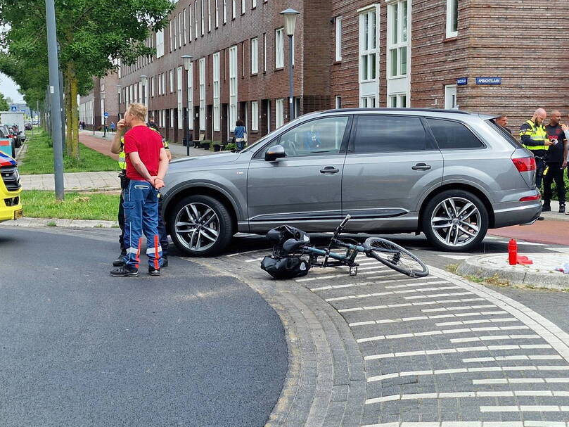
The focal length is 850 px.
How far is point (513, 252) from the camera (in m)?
8.555
